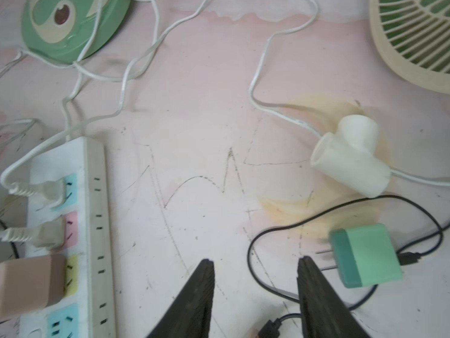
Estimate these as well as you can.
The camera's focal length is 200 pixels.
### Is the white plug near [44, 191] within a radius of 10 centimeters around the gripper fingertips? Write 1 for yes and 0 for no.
0

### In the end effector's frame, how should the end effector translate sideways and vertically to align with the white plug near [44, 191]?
left by 22.2 centimeters and down by 4.2 centimeters

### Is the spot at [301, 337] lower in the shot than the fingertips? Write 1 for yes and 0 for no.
1

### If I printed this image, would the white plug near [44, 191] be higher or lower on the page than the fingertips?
higher

